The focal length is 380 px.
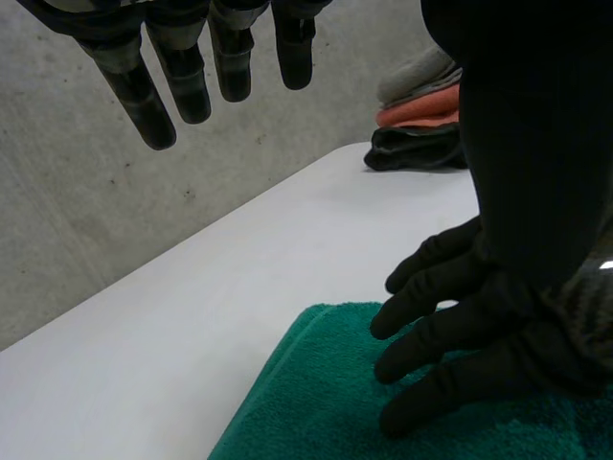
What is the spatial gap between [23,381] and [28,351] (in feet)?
0.314

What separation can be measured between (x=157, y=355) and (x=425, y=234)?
31.4 cm

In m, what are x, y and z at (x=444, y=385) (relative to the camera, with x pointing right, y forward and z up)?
(0.064, 0.173, -0.071)

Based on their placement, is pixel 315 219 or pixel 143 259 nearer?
pixel 315 219

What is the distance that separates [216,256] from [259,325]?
235 mm

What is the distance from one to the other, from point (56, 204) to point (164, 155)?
0.195 m

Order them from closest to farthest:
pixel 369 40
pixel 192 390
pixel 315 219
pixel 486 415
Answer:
pixel 486 415, pixel 192 390, pixel 315 219, pixel 369 40

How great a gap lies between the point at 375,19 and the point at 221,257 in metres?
0.858

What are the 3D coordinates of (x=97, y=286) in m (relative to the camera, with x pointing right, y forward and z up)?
(-0.356, 0.633, -0.089)

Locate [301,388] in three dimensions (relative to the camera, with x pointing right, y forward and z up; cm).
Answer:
(-0.4, 24.4, -10.1)

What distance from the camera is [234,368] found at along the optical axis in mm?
327

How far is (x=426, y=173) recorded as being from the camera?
578 millimetres

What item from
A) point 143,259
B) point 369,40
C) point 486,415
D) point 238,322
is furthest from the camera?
point 369,40

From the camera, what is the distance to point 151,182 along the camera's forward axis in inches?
26.75

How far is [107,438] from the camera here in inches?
11.89

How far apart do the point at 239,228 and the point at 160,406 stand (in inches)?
15.07

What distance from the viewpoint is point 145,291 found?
0.554 meters

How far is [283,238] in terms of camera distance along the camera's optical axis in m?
0.549

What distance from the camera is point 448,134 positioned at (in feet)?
1.752

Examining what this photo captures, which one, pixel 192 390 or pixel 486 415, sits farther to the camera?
pixel 192 390

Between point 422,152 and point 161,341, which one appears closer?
point 161,341

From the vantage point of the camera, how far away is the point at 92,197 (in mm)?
618

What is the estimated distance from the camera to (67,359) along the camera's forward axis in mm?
447
